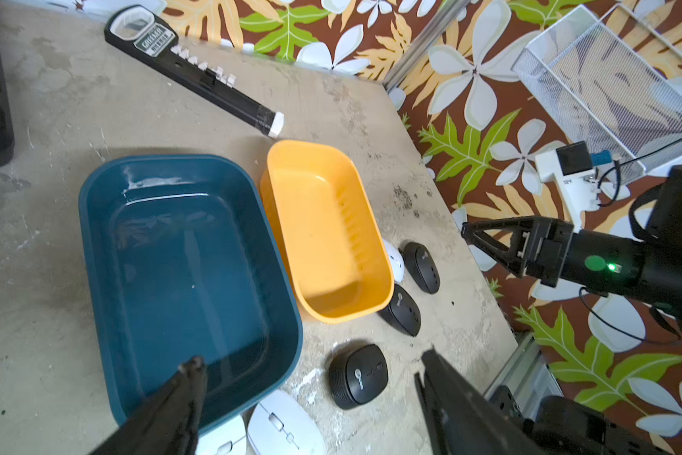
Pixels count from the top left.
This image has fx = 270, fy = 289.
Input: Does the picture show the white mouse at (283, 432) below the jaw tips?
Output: Yes
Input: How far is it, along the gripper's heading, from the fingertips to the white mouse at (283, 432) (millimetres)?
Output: 87 mm
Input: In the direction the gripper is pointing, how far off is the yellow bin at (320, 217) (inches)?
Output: 13 in
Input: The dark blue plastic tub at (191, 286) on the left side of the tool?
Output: Yes
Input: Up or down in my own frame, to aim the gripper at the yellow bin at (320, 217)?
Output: Down
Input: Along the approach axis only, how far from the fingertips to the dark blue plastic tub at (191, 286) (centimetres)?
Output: 17 cm
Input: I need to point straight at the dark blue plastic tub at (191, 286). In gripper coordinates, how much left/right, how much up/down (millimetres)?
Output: 144 mm left; 112 mm down
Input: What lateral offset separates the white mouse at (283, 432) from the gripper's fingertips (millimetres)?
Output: 36 mm left
